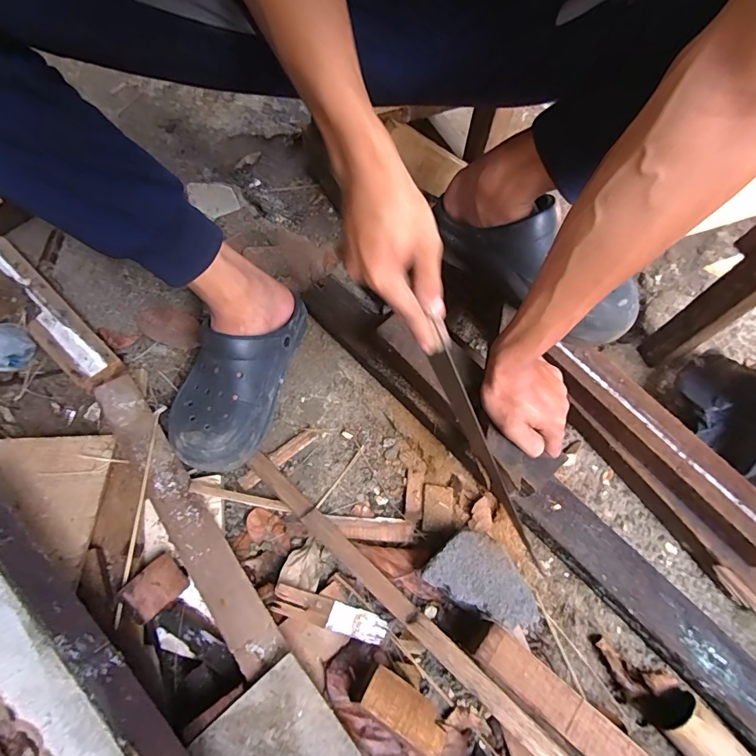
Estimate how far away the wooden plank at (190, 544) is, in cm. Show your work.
Endpoints: (111, 379), (268, 668)
Actual size: about 36.3 cm
Size in pixels = sqrt((268 - 111)^2 + (668 - 379)^2) = 329 px
Focal length: about 440 px
Depth = focal length * actual size / size in pixels = 440 * 36.3 / 329 = 48.5 cm
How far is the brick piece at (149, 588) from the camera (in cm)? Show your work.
Endpoints: (129, 610), (180, 566)
Actual size: about 7.0 cm
Size in pixels = sqrt((180 - 129)^2 + (610 - 566)^2) = 67 px
Depth = focal length * actual size / size in pixels = 440 * 7.0 / 67 = 46.0 cm
